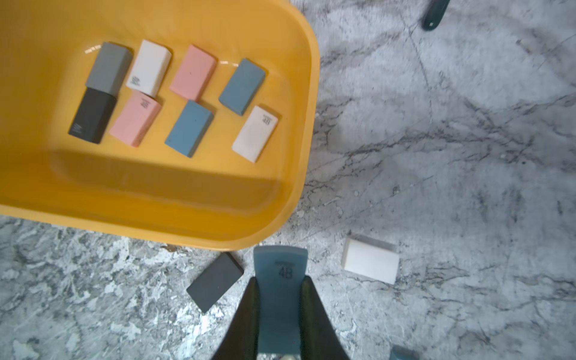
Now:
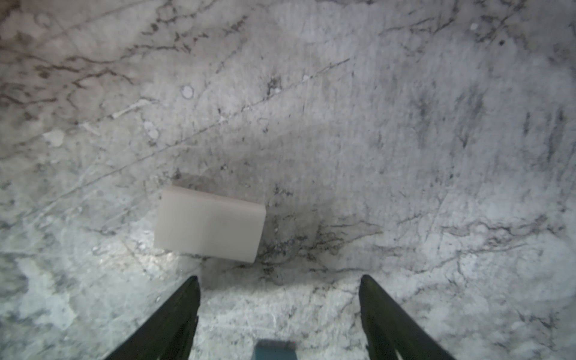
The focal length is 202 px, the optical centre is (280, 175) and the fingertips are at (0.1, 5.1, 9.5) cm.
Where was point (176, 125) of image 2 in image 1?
[350, 208]
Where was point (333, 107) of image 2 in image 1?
[427, 199]
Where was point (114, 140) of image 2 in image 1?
[323, 215]
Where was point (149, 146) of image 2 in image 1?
[338, 218]
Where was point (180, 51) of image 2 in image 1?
[353, 176]
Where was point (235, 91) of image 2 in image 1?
[377, 192]
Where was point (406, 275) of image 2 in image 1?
[493, 311]
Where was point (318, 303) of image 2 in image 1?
[431, 323]
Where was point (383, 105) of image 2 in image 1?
[456, 197]
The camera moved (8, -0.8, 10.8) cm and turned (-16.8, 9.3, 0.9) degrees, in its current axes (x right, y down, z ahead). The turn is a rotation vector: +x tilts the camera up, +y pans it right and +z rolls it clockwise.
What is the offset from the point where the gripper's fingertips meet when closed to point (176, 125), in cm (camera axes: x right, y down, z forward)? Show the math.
Match in image 1: (350, 208)
Lens distortion: small
With the camera's turn undone = (350, 208) rotated by (16.8, -9.3, -0.9) degrees = (315, 147)
Disparity in x = 315 − 176 = 139 px
Pixels from centre = 315 − 280 = 35 px
Depth = (focal length × move right − pixels from centre × move ahead) ÷ disparity = (202 × 8 − 35 × 10.8) ÷ 139 = (1616 − 378) ÷ 139 = 1238 ÷ 139 = 8.9 cm
Right of the camera ≈ -4.6 cm
Down from the camera ≈ -2.0 cm
Offset = (right, down, depth) − fingertips = (-4.6, -2.0, 8.9) − (0.1, 5.1, 9.5) = (-4.7, -7.1, -0.6) cm
Is that point where the fingertips would close? no
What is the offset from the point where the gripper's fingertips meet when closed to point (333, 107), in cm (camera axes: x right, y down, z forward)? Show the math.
Match in image 1: (427, 199)
Lens distortion: small
With the camera's turn undone = (427, 199) rotated by (16.8, -9.3, -0.9) degrees = (383, 138)
Disparity in x = 383 − 333 = 50 px
Pixels from centre = 383 − 280 = 103 px
Depth = (focal length × move right − pixels from centre × move ahead) ÷ disparity = (202 × 8 − 103 × 10.8) ÷ 50 = (1616 − 1112.4) ÷ 50 = 503.6 ÷ 50 = 10.1 cm
Right of the camera ≈ 2.7 cm
Down from the camera ≈ -3.2 cm
Offset = (right, down, depth) − fingertips = (2.7, -3.2, 10.1) − (0.1, 5.1, 9.5) = (2.6, -8.3, 0.6) cm
Is that point where the fingertips would close? no
